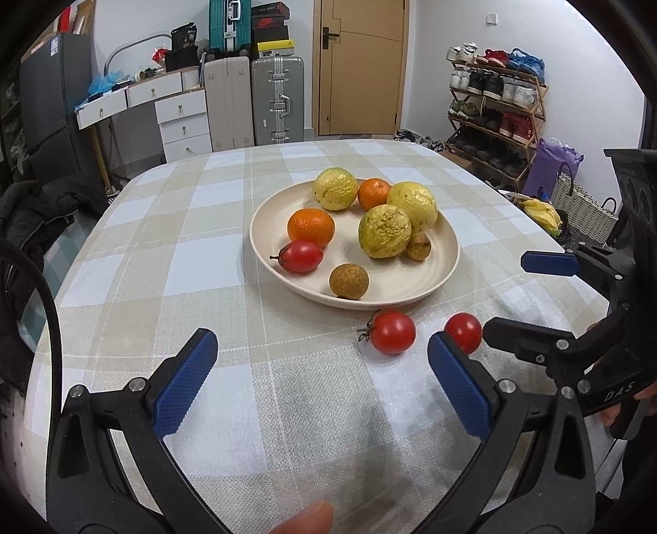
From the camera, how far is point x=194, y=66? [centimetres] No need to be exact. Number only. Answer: 135
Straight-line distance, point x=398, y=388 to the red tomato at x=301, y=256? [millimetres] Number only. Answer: 135
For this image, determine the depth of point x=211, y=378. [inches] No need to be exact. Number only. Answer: 6
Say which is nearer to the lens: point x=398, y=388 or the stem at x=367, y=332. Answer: point x=398, y=388
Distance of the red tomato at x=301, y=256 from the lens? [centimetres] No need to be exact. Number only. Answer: 22
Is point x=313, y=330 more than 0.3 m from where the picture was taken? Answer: No
